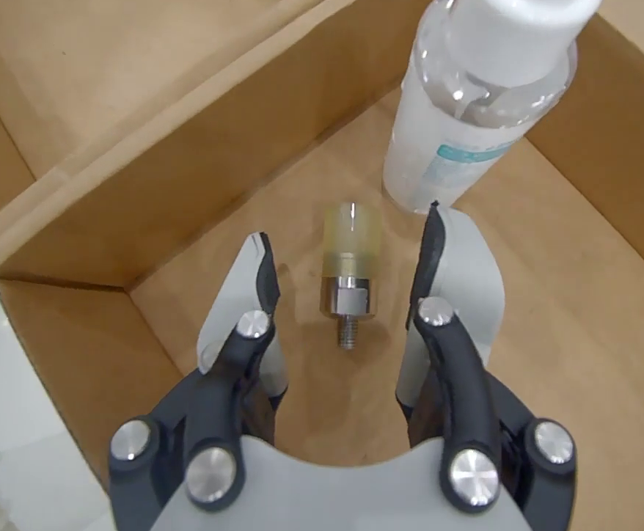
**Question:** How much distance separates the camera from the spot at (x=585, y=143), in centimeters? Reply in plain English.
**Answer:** In this image, the depth of the spot at (x=585, y=143) is roughly 13.9 centimeters.

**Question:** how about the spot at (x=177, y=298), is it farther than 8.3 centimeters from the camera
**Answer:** yes

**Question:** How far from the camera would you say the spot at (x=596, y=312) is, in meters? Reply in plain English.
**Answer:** The depth of the spot at (x=596, y=312) is 0.153 meters.

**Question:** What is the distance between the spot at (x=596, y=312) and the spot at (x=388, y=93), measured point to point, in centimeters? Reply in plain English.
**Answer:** Taking depth into account, the spot at (x=596, y=312) and the spot at (x=388, y=93) are 15.0 centimeters apart.

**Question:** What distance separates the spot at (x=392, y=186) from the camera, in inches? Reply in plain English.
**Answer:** The range from the camera to the spot at (x=392, y=186) is 6.1 inches.

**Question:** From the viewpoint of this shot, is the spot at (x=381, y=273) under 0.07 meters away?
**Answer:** no

